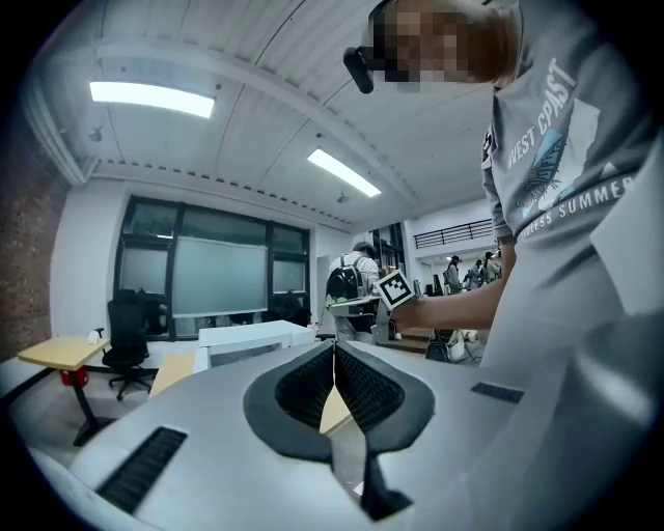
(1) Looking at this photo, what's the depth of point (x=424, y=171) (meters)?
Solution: 2.16
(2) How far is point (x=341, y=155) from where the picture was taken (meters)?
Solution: 1.90
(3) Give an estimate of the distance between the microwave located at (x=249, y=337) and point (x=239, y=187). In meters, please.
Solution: 2.83
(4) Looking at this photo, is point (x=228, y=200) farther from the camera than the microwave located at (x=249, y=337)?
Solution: yes
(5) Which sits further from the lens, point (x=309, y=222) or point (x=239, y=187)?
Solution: point (x=309, y=222)
